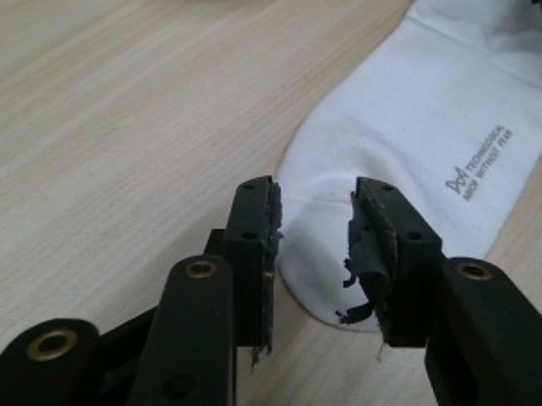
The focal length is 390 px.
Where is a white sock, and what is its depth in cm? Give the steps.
Position in the image: (442, 117)
Endpoints: (336, 87), (503, 220)
Size in pixels = √((503 - 336)² + (220 - 87)²) = 213 px
True size ≈ 8.0 cm
Depth = focal length · true size / size in pixels = 390 · 8.0 / 213 = 14.6 cm
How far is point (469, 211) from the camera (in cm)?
14.1
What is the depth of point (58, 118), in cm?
13.3
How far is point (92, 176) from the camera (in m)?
0.126
